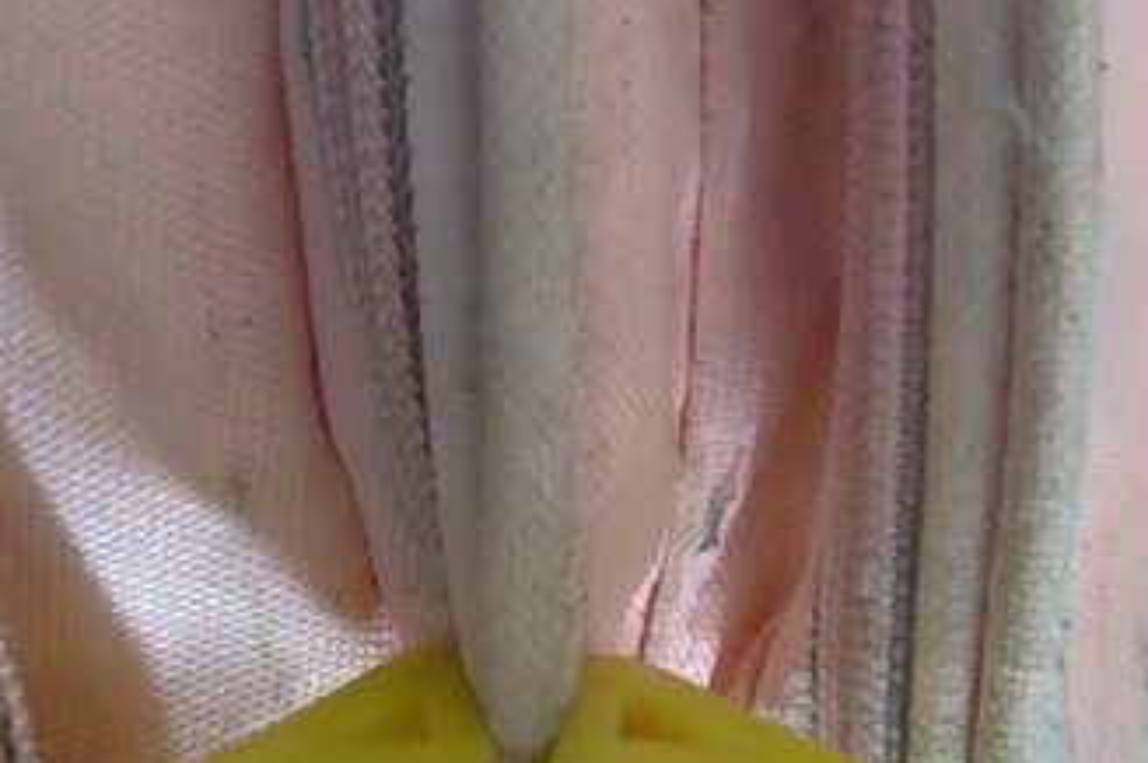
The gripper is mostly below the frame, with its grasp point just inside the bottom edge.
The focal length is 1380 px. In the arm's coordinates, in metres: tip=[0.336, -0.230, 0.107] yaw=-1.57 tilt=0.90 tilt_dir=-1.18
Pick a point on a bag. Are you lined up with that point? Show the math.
Bag: at (260, 36)
Spot straight below the gripper: (343, 652)
Error right in the picture ~ -0.004 m
Error up in the picture ~ 0.047 m
Picture right, in the arm's axes = (cos(yaw), sin(yaw)) = (cos(-1.57), sin(-1.57)) = (0.001, -1.000)
Picture up, in the arm's axes = (-sin(yaw), cos(yaw)) = (1.000, 0.001)
Move = error right * picture right + error up * picture up = -0.004 * (0.001, -1.000) + 0.047 * (1.000, 0.001) = (0.047, 0.004) m
New position = tip + move = (0.336, -0.230) + (0.047, 0.004) = (0.383, -0.226) m
Length of the move = sqrt(0.047**2 + 0.004**2) = 0.047 m
Lined up (within 0.02 m)? 0.047 >= 0.02, so no
